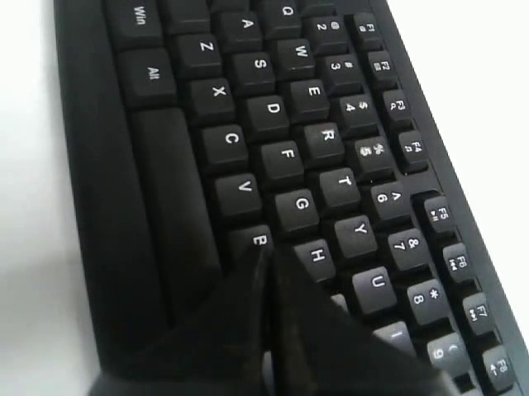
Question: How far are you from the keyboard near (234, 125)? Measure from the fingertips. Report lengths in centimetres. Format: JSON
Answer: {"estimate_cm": 6.2}

